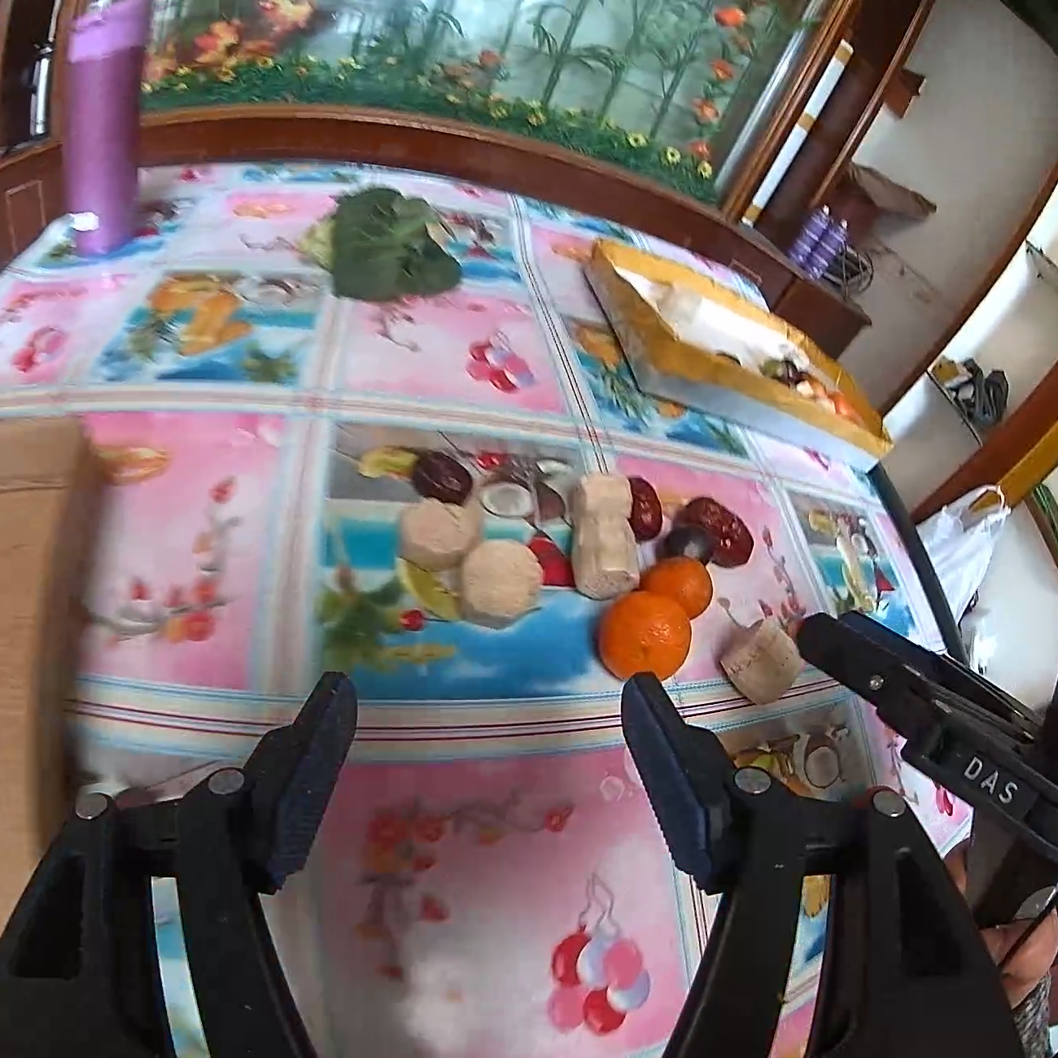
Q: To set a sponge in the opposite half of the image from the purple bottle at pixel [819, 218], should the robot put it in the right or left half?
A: left
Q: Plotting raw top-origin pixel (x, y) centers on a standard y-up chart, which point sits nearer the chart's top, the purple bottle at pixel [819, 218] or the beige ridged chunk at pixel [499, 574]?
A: the beige ridged chunk
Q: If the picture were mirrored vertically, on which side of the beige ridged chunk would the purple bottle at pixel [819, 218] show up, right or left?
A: right
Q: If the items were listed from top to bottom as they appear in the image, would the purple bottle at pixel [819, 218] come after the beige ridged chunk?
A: no
